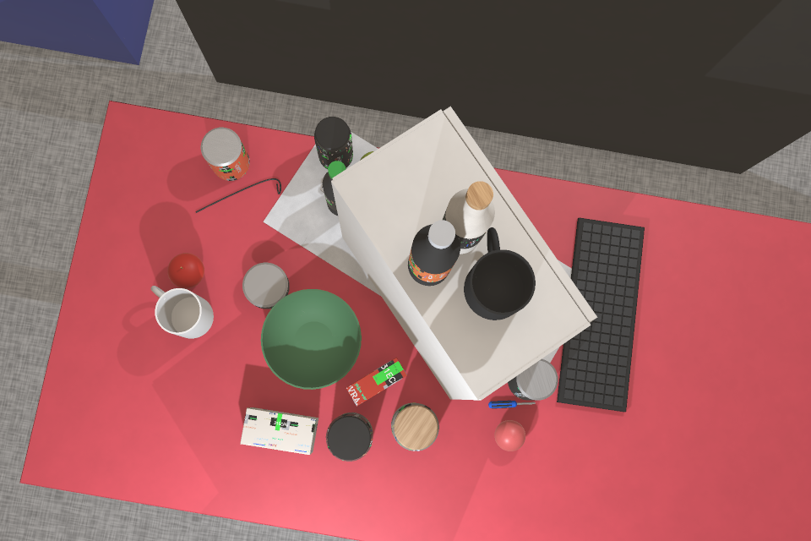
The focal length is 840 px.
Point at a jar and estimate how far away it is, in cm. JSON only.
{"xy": [415, 426], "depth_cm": 146.2}
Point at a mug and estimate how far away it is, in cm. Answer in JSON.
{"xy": [182, 313], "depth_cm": 158.4}
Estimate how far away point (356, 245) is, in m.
1.432
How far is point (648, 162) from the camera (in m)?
2.507
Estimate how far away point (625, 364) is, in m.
1.587
